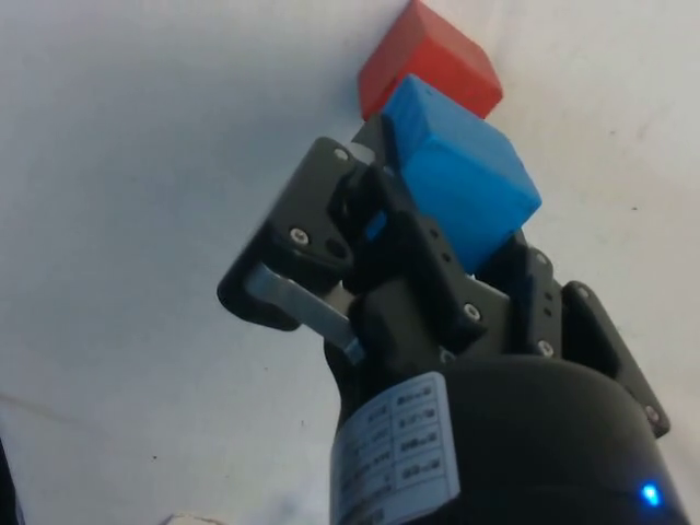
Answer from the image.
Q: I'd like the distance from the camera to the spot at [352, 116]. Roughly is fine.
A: 37 centimeters
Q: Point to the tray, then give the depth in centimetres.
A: not in view
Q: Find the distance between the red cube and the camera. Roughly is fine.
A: 30 centimeters
